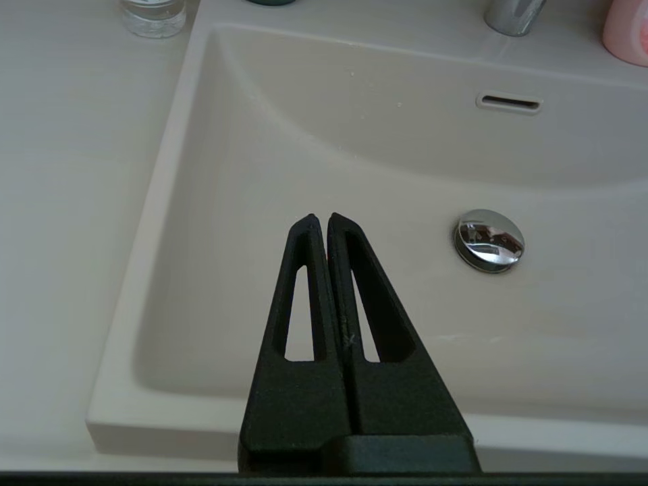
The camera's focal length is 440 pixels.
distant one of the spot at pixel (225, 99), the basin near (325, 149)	The basin near (325, 149).
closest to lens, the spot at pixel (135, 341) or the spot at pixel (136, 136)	The spot at pixel (135, 341).
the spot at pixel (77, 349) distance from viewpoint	27.9 centimetres.
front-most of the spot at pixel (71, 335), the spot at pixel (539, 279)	The spot at pixel (71, 335).
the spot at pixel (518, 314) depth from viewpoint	42.3 centimetres.
